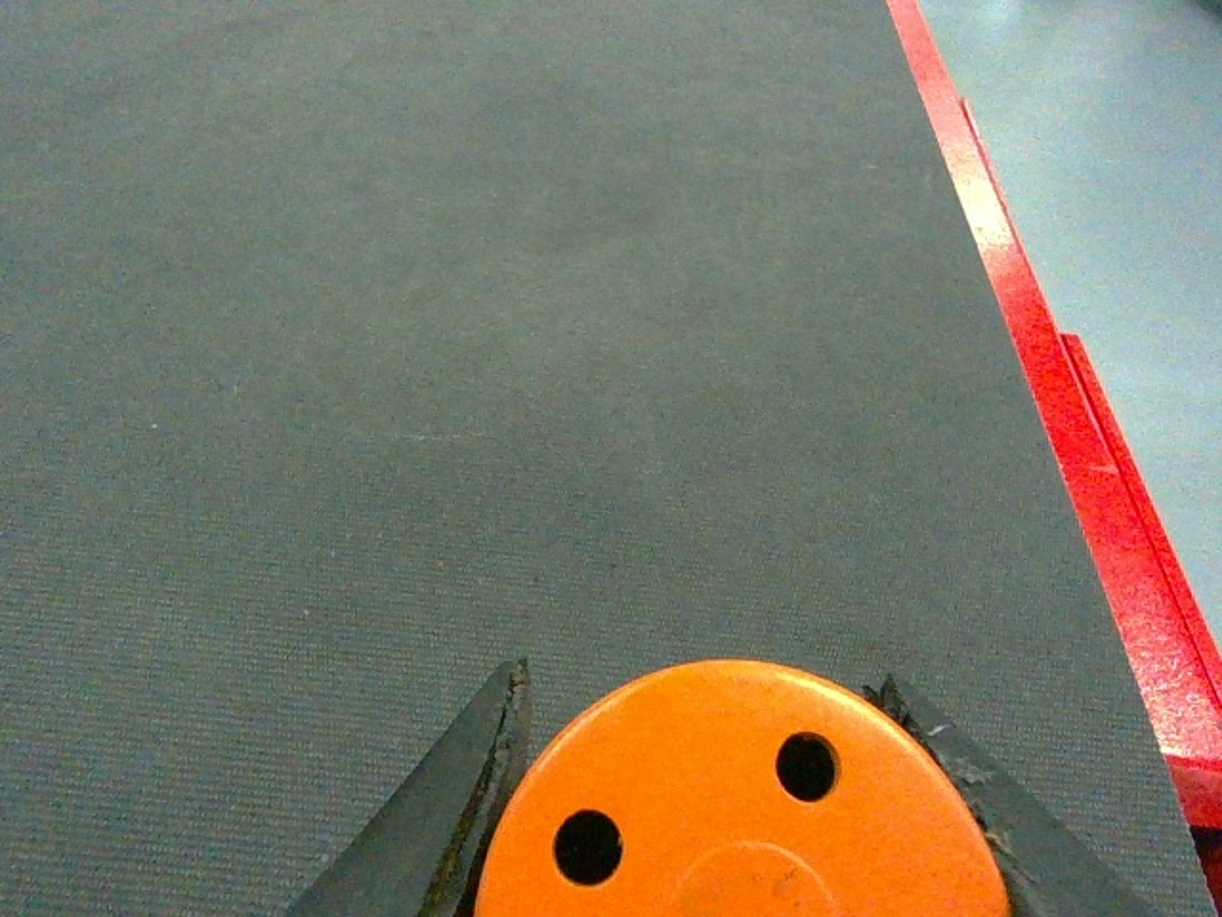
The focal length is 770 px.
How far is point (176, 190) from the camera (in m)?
0.43
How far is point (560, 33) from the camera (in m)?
0.61
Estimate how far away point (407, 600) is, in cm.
26.9
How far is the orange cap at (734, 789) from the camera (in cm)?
7.1
